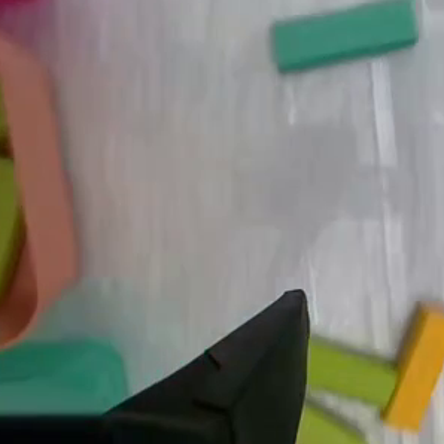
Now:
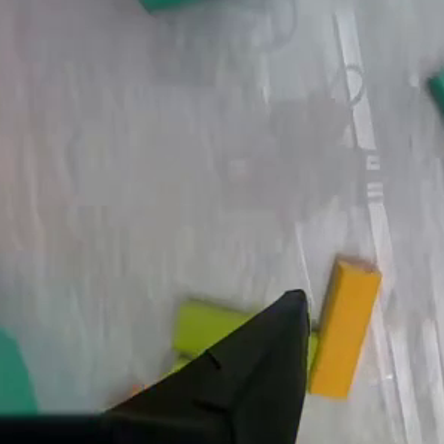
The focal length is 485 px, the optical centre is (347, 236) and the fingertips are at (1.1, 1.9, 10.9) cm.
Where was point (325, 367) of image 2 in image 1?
[400, 401]
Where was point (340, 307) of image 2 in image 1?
[421, 349]
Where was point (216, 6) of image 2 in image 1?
[335, 76]
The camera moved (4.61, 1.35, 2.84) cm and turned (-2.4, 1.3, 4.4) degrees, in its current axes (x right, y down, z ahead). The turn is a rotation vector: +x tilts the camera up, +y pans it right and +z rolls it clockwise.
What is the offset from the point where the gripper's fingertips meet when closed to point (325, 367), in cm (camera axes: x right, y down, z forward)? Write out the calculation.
Same point in image 1: (400, 401)
Lens distortion: small
Corrected for the turn = (400, 401) rotated by (2.4, -1.3, -4.4) degrees = (400, 374)
Parallax in x = 400 - 325 = 75 px
Pixels from centre = 400 - 347 = 53 px
Depth = (focal length × move right - pixels from centre × move ahead) / parallax = (485 × 4.61 - 53 × 2.84) / 75 = (2235.85 - 150.52) / 75 = 2085.33 / 75 = 27.8 cm
Right of the camera = (x - centre x) × depth / focal length = (325 - 347) × 27.8 / 485 = -1.3 cm
Down from the camera = (y - centre y) × depth / focal length = (367 - 236) × 27.8 / 485 = 7.5 cm
From the fingertips = (right, down, depth) - fingertips = (-1.3, 7.5, 27.8) - (1.1, 1.9, 10.9) = (-2.4, 5.6, 16.9) cm
Is that point where the fingertips would close? no
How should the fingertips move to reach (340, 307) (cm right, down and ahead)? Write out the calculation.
Same point in image 1: (421, 349)
Lens distortion: small
Corrected for the turn = (421, 349) rotated by (2.4, -1.3, -4.4) degrees = (417, 322)
Parallax in x = 417 - 340 = 77 px
Pixels from centre = 417 - 347 = 70 px
Depth = (focal length × move right - pixels from centre × move ahead) / parallax = (485 × 4.61 - 70 × 2.84) / 77 = (2235.85 - 198.8) / 77 = 2037.05 / 77 = 26.5 cm
Right of the camera = (x - centre x) × depth / focal length = (340 - 347) × 26.5 / 485 = -0.4 cm
Down from the camera = (y - centre y) × depth / focal length = (307 - 236) × 26.5 / 485 = 3.9 cm
From the fingertips = (right, down, depth) - fingertips = (-0.4, 3.9, 26.5) - (1.1, 1.9, 10.9) = (-1.5, 2.0, 15.6) cm
Is that point where the fingertips would close? no
